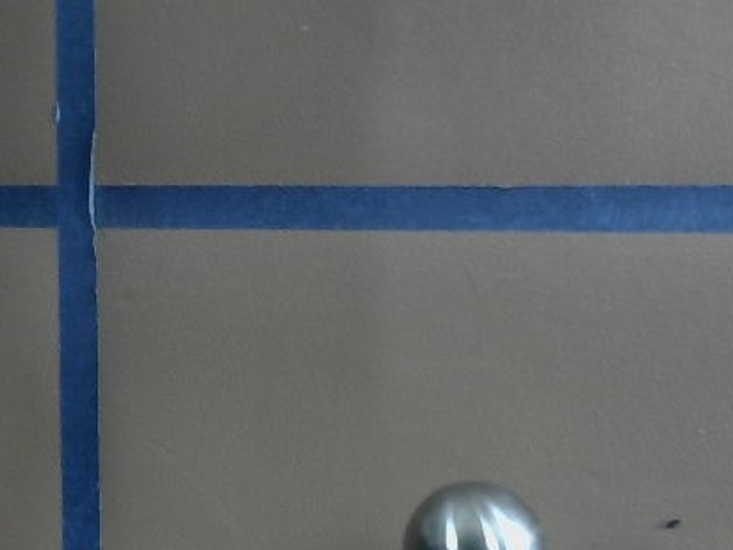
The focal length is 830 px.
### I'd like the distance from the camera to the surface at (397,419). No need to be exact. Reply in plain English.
The surface at (397,419) sits about 184 millimetres away.

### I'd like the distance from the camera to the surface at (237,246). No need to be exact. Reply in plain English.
The surface at (237,246) sits about 193 millimetres away.

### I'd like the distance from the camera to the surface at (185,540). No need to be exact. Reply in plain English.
The surface at (185,540) sits about 194 millimetres away.

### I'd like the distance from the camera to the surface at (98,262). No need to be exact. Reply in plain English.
The surface at (98,262) sits about 200 millimetres away.

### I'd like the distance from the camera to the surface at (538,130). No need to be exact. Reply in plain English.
The surface at (538,130) sits about 180 millimetres away.

